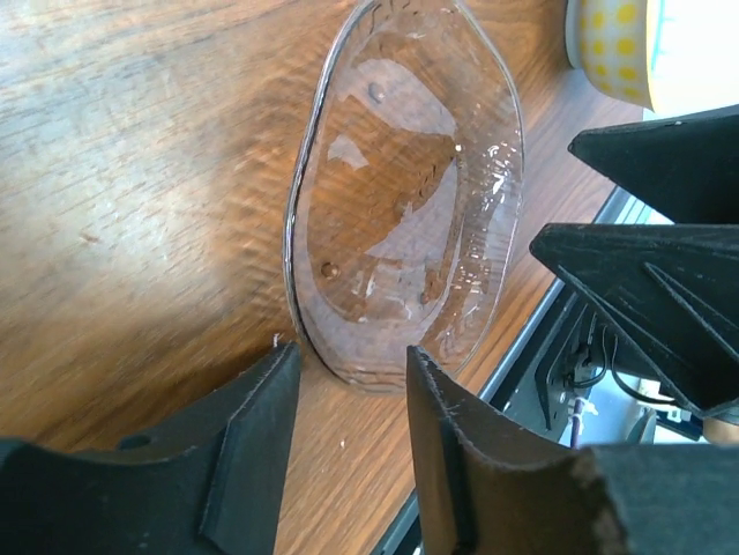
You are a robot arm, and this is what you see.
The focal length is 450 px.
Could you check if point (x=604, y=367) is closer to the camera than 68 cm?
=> yes
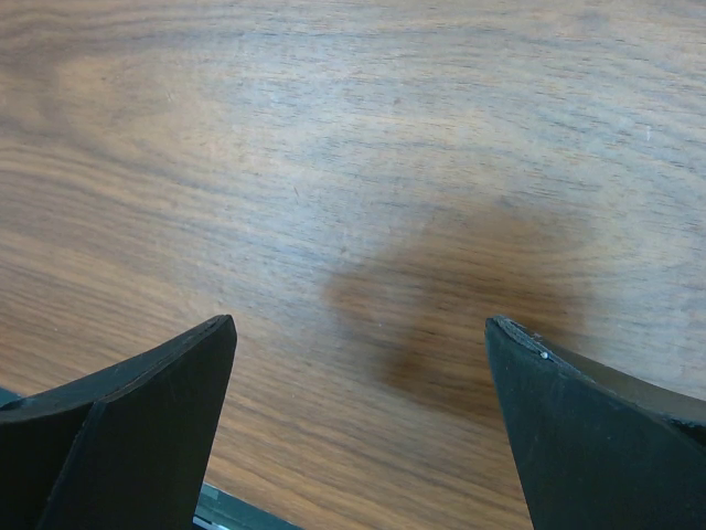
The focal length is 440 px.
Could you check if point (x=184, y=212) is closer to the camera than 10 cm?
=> no
